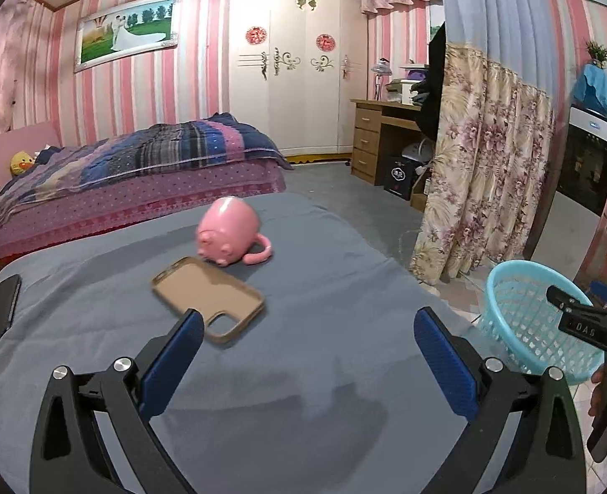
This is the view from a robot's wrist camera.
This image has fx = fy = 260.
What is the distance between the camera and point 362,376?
20.1 centimetres.

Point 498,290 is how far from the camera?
33.4 centimetres.

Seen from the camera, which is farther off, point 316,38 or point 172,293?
Point 316,38.

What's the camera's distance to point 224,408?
17.1 centimetres.

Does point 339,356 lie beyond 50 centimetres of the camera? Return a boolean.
False

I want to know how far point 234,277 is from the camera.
29.5 centimetres.

